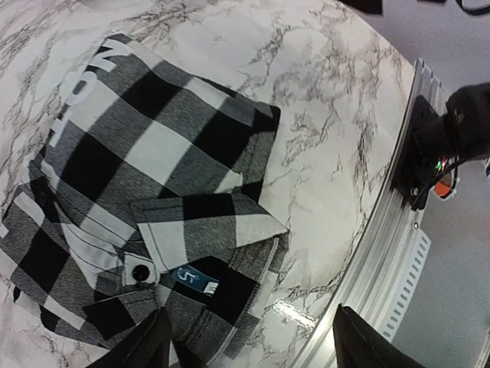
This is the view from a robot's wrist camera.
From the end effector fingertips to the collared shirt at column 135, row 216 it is 4.4 in.
